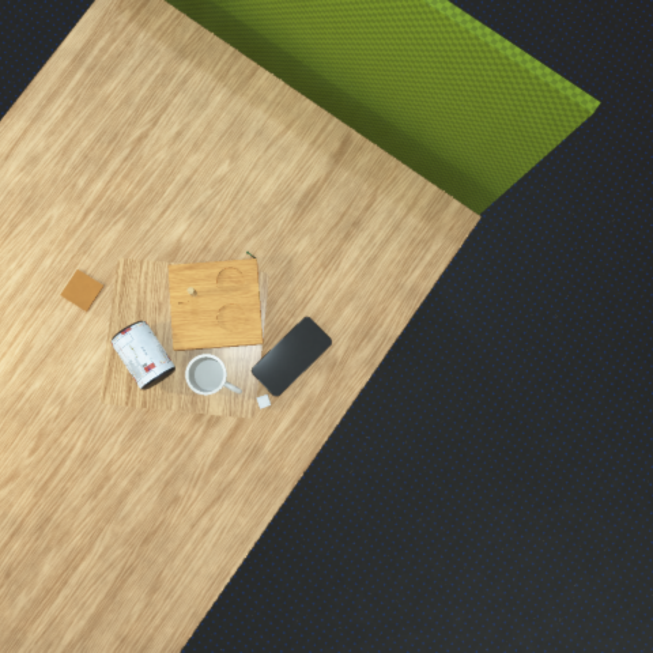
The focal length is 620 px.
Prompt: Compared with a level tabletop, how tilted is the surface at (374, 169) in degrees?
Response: 0 deg.

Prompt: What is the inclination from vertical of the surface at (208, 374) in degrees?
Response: 90 deg.

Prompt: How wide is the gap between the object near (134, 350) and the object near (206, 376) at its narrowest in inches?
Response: 1 inch.

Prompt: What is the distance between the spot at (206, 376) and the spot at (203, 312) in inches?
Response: 5 inches.

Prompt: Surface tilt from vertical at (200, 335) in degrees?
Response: 90 deg.

